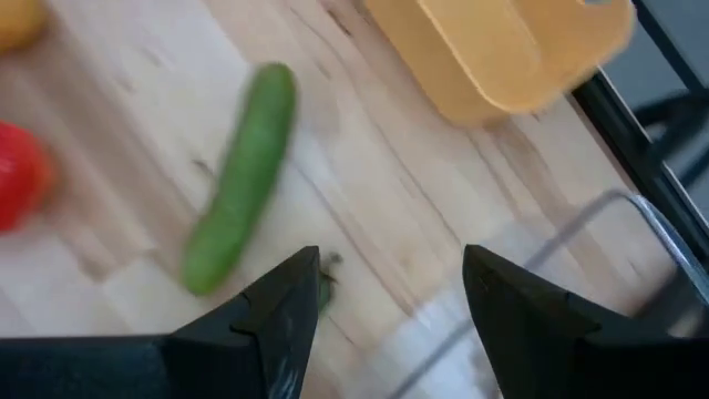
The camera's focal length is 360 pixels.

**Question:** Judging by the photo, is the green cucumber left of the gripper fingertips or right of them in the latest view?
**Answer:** Left.

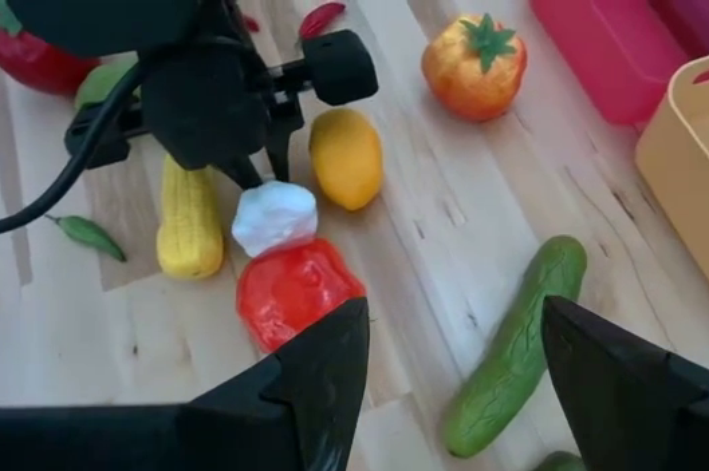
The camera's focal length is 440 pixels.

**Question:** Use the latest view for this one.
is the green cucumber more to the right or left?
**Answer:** Right.

